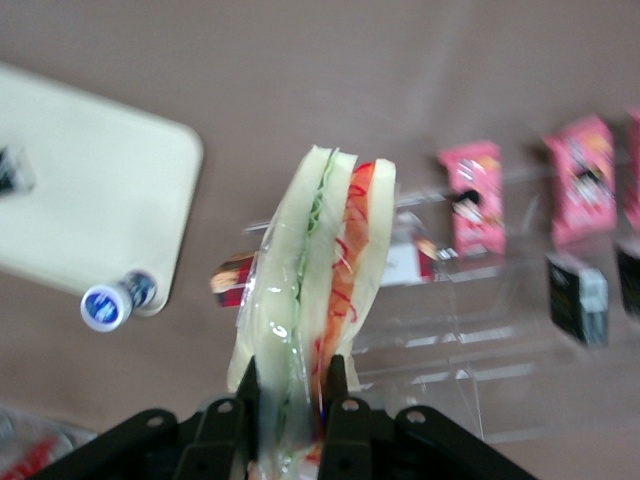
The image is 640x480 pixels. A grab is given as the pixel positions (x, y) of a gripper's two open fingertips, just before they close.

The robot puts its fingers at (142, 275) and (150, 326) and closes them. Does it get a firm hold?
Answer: No

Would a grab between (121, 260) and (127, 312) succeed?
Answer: No

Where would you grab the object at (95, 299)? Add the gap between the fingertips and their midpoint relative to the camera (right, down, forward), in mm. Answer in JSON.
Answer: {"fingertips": [[100, 274], [133, 325]], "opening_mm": 78, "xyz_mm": [-269, 78, 496]}

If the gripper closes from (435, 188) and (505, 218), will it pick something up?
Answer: Yes

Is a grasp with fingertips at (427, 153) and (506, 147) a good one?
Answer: No

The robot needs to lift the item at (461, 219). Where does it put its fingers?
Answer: [[439, 205], [501, 196]]

